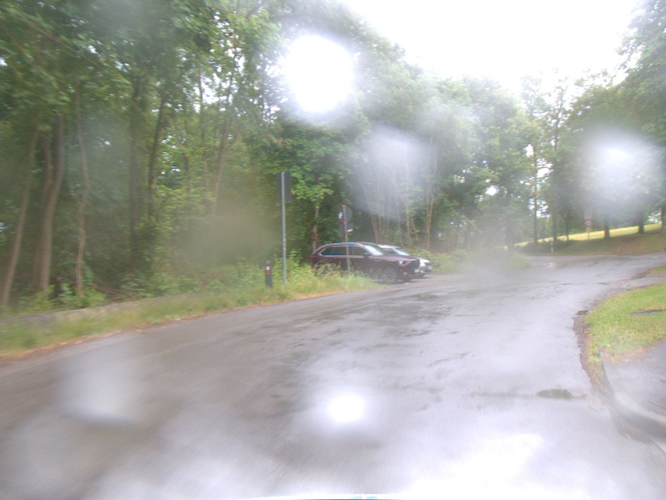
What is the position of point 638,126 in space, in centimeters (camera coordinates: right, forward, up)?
(1241, 2704, 477)

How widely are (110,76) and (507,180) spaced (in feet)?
149

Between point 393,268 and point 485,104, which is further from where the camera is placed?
point 485,104

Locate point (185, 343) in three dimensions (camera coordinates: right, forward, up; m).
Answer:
(-2.17, 9.97, -1.32)

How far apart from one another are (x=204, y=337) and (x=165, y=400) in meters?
3.99

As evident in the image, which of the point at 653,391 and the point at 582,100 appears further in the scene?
the point at 582,100

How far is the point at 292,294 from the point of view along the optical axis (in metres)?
18.2

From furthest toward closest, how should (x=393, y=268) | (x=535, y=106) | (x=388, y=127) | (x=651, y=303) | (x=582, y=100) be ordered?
(x=535, y=106), (x=582, y=100), (x=388, y=127), (x=393, y=268), (x=651, y=303)

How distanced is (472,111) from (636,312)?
134 ft

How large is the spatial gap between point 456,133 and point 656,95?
72.7 ft

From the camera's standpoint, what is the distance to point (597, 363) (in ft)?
27.3

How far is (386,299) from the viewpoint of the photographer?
661 inches

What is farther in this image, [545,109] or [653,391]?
[545,109]

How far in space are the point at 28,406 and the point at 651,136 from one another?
95.3ft

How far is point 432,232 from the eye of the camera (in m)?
51.9

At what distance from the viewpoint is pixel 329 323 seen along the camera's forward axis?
1208cm

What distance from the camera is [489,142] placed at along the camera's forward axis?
50457 millimetres

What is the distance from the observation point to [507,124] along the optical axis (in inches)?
2146

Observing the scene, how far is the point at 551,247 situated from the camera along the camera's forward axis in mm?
73619

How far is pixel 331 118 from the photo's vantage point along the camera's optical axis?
1761 inches

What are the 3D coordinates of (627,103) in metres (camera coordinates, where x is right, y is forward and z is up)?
(12.10, 27.33, 5.73)

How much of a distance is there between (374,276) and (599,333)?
1343 cm

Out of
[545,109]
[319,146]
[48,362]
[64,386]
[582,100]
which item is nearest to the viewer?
[64,386]
